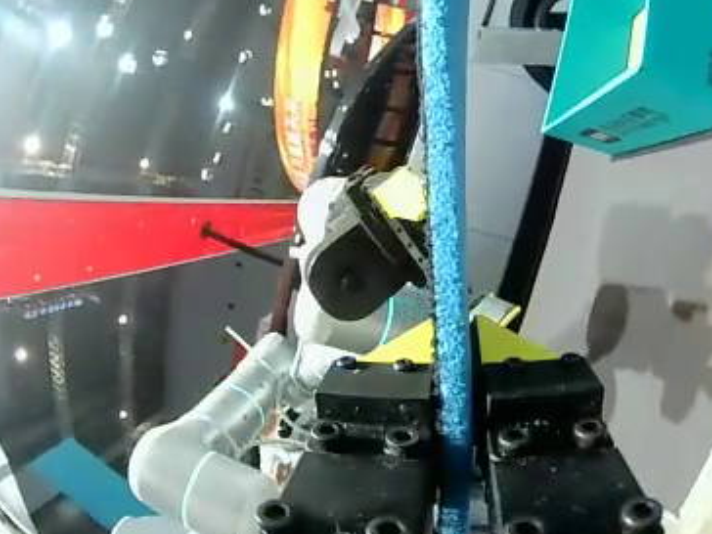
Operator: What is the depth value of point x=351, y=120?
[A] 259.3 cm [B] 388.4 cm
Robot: [A] 259.3 cm
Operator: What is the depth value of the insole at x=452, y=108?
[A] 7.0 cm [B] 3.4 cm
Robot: [A] 7.0 cm
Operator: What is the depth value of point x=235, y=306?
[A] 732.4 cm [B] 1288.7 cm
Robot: [A] 732.4 cm
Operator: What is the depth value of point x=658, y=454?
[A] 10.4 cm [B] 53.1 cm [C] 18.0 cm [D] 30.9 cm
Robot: [D] 30.9 cm
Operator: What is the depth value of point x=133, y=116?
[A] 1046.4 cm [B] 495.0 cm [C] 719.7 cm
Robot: [B] 495.0 cm
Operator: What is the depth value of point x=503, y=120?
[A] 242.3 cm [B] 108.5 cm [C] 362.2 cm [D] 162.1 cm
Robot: [A] 242.3 cm
